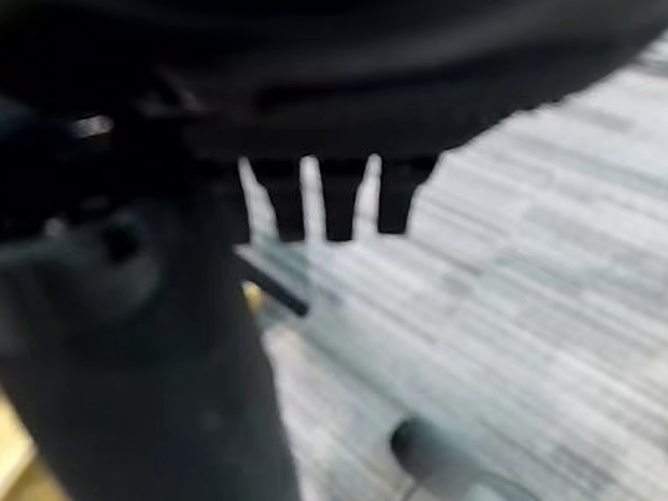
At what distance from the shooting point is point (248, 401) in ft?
0.20

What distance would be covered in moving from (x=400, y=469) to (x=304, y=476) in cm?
13.3

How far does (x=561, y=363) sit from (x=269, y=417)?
1.809 ft

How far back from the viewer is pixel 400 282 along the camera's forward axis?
64.7 cm

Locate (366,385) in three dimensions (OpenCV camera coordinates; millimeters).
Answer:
(45, 183, 611)

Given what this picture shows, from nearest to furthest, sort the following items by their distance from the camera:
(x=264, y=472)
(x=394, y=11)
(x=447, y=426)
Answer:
(x=394, y=11) < (x=264, y=472) < (x=447, y=426)

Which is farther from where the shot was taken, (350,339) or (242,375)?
(350,339)

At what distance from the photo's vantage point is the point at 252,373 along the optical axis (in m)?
0.06

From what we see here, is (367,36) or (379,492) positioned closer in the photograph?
(367,36)

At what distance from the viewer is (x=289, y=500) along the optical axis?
7.7cm

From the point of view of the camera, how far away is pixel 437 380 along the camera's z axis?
0.58 meters

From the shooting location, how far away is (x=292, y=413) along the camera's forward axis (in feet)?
2.10

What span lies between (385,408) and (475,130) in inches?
22.67

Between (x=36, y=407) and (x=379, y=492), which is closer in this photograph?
(x=36, y=407)

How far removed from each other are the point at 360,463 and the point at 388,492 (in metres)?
0.05

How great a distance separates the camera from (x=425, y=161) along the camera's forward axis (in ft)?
0.31

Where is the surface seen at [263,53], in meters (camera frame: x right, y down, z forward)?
(-0.007, -0.021, 0.046)

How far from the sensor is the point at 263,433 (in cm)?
6.6

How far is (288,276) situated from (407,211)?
61.5 centimetres

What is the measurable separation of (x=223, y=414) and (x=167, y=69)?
0.141 ft

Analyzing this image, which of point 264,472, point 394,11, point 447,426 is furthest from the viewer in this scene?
point 447,426

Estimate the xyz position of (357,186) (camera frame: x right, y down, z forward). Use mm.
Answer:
(6, -16, 107)

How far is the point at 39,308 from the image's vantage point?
0.153 feet
